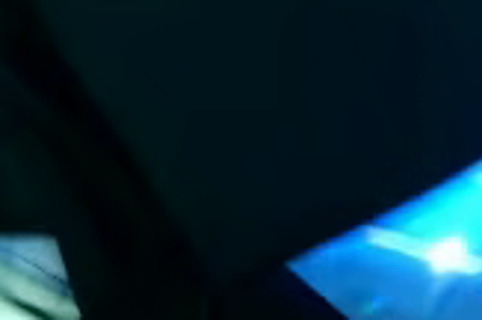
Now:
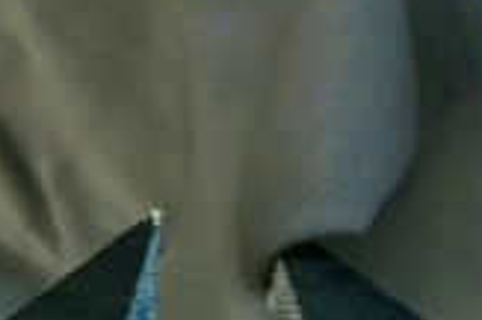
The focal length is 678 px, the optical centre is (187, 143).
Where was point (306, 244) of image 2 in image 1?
on the gripper
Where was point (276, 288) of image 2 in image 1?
on the gripper
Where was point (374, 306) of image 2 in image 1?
on the gripper
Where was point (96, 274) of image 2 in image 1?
on the gripper
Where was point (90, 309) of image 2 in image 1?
on the gripper
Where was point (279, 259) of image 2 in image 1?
on the gripper
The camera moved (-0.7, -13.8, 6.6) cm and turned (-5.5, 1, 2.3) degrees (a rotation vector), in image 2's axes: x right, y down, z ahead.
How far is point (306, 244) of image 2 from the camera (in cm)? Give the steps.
In image 1: it moves with the camera, so can't triangulate
Estimated depth ≈ 14.2 cm
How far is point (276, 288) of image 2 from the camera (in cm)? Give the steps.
In image 1: it moves with the camera, so can't triangulate
Estimated depth ≈ 14.5 cm
